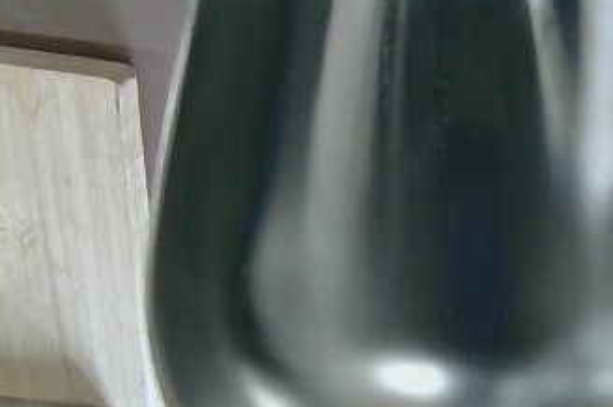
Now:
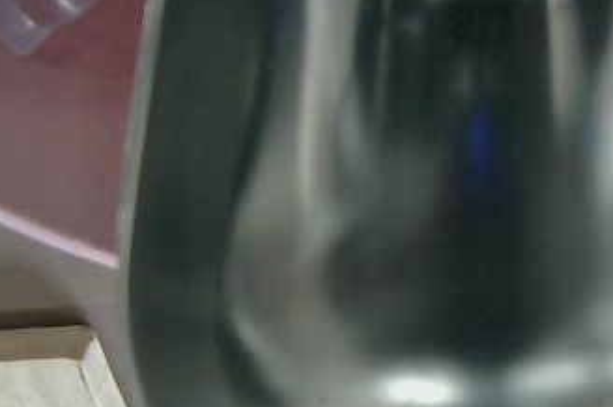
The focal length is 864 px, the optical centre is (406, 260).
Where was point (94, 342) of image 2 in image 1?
[133, 78]
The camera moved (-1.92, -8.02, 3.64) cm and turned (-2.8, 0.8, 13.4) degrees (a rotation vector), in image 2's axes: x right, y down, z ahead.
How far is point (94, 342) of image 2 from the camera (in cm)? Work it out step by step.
Match in image 1: (133, 78)
Lens distortion: small
With the camera's turn undone = (133, 78) rotated by (2.8, -0.8, -13.4) degrees = (77, 104)
Parallax in y = 104 - 342 = -238 px
Pixels from centre = 104 - 260 = -156 px
Depth = (focal length * move down - pixels from centre * move ahead) / parallax = (864 * (-8.02) - (-156) * 3.64) / (-238) = (-6929.28 - (-567.84)) / (-238) = -6361.44 / (-238) = 26.7 cm
